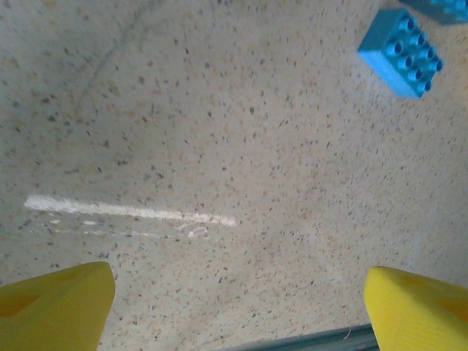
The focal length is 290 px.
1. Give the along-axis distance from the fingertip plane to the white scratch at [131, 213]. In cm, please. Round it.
7
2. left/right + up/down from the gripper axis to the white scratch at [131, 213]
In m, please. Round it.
left: 0.06 and down: 0.02
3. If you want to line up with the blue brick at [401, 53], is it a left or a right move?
right
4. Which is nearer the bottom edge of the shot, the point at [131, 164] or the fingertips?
the fingertips
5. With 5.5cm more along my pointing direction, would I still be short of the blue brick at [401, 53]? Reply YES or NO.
YES
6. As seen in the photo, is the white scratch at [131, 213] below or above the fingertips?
above
